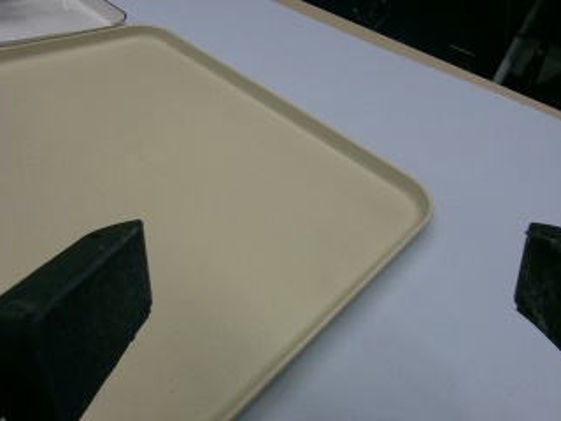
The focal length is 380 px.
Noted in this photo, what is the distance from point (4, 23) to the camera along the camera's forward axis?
0.419 m

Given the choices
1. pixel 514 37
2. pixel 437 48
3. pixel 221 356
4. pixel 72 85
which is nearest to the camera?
pixel 221 356

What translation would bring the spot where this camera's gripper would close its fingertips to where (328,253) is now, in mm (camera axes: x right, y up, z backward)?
(16, -18, -124)

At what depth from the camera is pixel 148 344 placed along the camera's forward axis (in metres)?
0.185

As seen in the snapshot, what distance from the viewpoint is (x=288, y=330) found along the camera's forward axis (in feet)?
0.646

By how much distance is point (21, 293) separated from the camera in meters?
0.063

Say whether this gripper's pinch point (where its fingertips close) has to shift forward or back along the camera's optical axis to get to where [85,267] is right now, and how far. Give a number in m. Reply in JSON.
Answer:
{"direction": "back", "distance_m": 0.041}

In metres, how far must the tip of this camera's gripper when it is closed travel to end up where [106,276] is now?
0.061

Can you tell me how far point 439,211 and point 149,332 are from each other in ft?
0.691

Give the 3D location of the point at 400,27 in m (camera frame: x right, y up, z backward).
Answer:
(0.609, 0.926, -1.890)

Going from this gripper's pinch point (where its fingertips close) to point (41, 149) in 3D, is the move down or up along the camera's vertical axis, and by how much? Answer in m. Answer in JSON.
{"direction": "up", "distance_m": 0.052}

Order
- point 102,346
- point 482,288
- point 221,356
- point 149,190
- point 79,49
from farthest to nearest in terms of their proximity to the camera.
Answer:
point 79,49, point 149,190, point 482,288, point 221,356, point 102,346

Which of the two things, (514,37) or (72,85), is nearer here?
(72,85)

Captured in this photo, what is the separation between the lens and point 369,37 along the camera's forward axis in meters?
0.530

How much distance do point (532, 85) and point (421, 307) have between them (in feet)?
3.602

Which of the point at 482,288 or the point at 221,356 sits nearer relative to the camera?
the point at 221,356

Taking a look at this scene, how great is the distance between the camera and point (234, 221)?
9.74 inches

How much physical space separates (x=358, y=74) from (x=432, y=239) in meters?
0.243

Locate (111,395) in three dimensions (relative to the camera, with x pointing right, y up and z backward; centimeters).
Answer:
(-7.3, -8.1, -16.8)

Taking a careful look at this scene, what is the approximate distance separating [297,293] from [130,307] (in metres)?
0.138

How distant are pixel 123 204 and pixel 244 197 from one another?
0.078 metres

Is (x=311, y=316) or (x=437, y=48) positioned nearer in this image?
(x=311, y=316)

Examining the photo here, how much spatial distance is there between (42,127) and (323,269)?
23.9cm

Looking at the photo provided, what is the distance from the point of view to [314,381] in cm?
18.2

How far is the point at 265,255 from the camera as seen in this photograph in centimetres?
23.0

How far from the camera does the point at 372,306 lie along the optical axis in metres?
0.214

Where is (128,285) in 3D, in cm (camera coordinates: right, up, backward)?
(-3.2, -1.6, -8.3)
